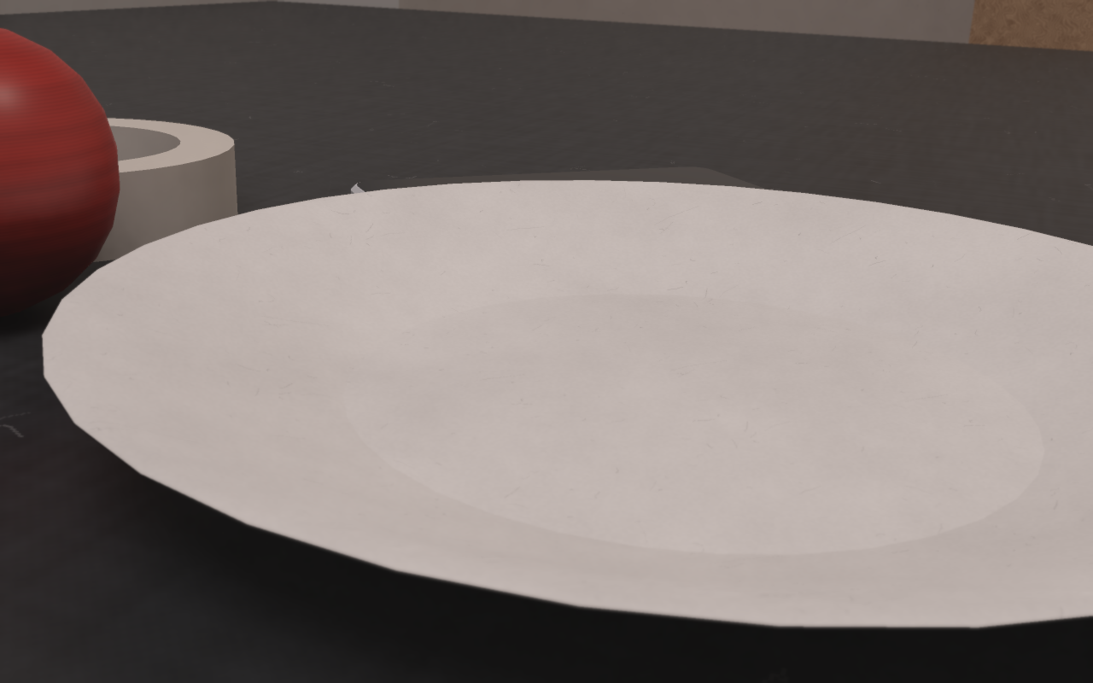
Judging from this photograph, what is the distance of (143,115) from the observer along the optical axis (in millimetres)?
578

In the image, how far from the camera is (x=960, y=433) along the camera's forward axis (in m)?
0.22

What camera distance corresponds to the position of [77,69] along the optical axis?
2.467 feet

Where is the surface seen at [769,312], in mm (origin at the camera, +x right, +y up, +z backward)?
(54, 7, -287)

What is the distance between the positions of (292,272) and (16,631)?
0.414 feet

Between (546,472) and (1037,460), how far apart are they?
0.09 metres

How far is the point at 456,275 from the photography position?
0.958ft

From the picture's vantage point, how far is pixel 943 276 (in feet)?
0.95

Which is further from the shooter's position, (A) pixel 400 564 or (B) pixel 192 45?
(B) pixel 192 45

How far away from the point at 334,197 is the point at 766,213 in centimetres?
11.7

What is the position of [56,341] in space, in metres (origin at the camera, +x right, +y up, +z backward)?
(-0.079, 0.000, -0.191)

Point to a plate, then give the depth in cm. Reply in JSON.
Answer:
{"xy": [621, 395], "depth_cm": 23.0}

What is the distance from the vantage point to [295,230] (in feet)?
0.93

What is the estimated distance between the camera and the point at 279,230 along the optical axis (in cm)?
28.1

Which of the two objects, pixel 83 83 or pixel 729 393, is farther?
pixel 83 83

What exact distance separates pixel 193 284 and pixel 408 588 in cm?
10.4

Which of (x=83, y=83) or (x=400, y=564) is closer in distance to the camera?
(x=400, y=564)

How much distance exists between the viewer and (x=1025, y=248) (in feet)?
0.95
